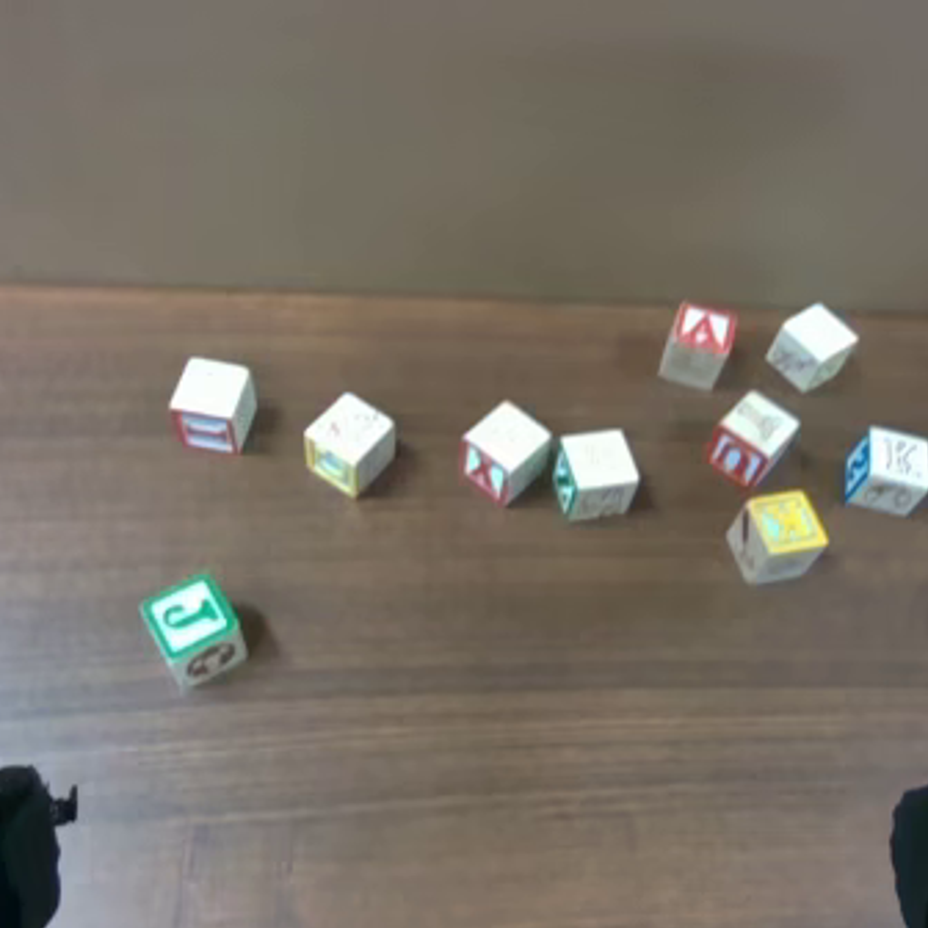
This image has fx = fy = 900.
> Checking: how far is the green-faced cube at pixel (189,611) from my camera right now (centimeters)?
About 35.3 centimetres.
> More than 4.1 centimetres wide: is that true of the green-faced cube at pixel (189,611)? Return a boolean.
False
